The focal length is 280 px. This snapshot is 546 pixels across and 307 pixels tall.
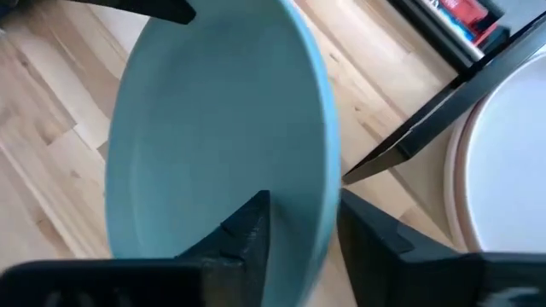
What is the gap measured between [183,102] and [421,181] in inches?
6.32

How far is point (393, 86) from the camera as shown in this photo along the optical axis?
1.138 ft

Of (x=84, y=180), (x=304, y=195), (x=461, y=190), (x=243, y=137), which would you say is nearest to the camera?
(x=304, y=195)

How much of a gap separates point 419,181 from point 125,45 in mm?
370

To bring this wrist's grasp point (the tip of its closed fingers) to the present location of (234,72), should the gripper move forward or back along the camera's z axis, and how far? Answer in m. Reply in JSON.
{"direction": "forward", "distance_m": 0.033}

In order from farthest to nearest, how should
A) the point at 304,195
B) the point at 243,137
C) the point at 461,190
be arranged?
the point at 461,190
the point at 243,137
the point at 304,195

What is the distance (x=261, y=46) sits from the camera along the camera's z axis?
127mm

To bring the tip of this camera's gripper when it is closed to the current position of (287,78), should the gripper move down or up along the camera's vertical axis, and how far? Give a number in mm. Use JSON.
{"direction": "up", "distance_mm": 50}

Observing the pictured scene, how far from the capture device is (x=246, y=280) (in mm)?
61

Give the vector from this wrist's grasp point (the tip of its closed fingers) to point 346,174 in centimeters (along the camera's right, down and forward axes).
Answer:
(6.9, 0.5, 20.8)

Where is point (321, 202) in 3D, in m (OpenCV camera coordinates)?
(0.015, 0.017, 0.095)

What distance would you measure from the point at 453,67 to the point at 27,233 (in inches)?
21.81

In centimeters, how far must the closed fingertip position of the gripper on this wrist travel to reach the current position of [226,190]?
5.3

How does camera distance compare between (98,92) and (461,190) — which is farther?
(98,92)

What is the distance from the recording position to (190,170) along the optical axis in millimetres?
167

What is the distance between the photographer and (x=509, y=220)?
0.588ft

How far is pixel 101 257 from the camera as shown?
1.031 feet

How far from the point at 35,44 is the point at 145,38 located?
28.8 cm

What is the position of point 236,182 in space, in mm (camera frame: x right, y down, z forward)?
(-21, 15, 140)

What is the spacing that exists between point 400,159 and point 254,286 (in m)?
0.12

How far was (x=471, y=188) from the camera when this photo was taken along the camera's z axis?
0.18m

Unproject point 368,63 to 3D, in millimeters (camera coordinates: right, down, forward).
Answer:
(116, -116, 351)

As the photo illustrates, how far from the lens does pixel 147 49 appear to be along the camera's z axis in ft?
0.59

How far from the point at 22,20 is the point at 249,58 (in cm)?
40.7

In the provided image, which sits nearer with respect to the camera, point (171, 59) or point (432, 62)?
point (171, 59)

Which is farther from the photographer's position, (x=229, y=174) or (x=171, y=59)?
(x=171, y=59)

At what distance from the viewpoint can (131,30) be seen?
13.97 inches
